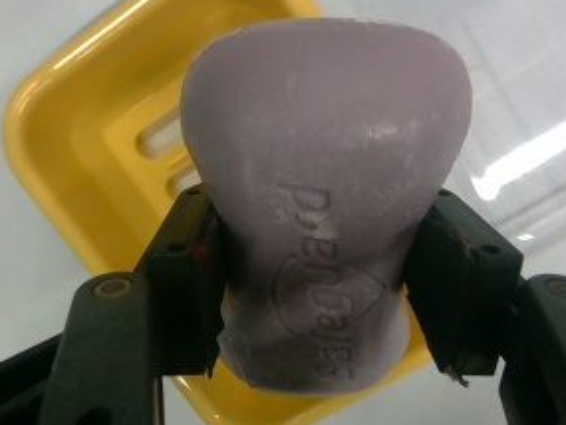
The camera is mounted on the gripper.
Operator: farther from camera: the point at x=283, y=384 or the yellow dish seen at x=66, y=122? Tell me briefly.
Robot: The yellow dish seen at x=66, y=122.
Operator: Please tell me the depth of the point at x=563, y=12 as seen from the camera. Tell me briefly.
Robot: Close to 0.138 m.
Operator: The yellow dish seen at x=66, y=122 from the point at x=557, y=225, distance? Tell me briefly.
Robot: roughly 0.169 m
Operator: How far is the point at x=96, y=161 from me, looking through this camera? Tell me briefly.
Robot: 0.136 m.
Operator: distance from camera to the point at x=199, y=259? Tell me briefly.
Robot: 0.075 m from the camera.
